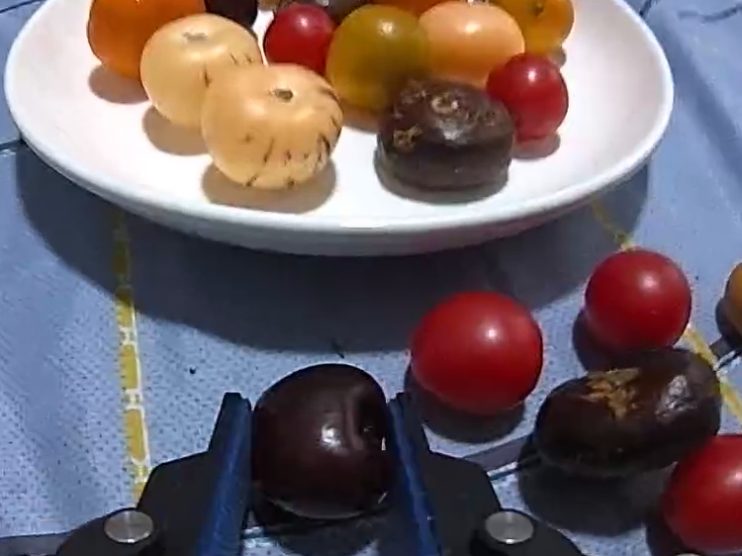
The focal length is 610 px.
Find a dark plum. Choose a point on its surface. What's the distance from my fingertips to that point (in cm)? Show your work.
Where the fingertips would meet: at (313, 421), depth ≈ 13.1 cm
Dark plum: at (323, 440), depth ≈ 11.2 cm
Ahead = object depth − fingertip depth = 11.2 − 13.1 = -1.9 cm
Right of the fingertips ≈ 0.2 cm
Down from the fingertips ≈ -0.1 cm
Straight-line distance = √(ahead² + right² + down²) = √((-1.9)² + 0.2² + (-0.1)²) = 1.9 cm
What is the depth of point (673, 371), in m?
0.107
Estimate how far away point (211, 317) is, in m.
0.165
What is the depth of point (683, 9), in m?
0.305
